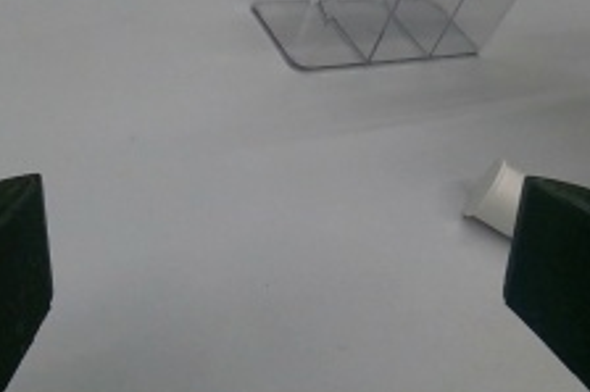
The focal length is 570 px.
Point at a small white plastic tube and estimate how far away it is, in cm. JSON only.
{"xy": [496, 193], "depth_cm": 22.5}
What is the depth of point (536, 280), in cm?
9.5
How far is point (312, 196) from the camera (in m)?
0.229
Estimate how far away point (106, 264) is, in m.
0.188
